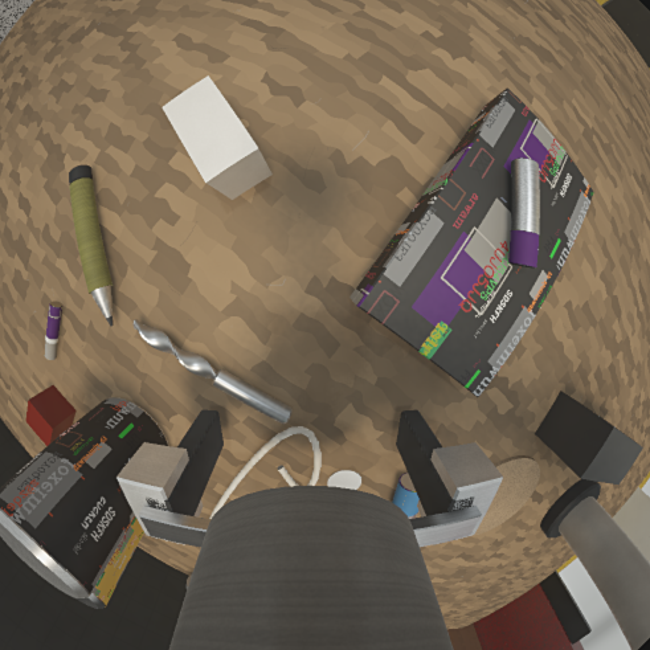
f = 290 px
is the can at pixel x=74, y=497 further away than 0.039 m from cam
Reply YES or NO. YES
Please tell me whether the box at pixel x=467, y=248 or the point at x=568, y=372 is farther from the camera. the point at x=568, y=372
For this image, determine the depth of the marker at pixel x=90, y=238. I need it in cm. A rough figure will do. 12 cm
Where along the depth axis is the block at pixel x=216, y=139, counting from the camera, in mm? 90 mm
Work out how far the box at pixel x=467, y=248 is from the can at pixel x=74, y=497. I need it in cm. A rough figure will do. 21 cm
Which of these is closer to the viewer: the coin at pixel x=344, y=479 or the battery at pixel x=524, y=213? the battery
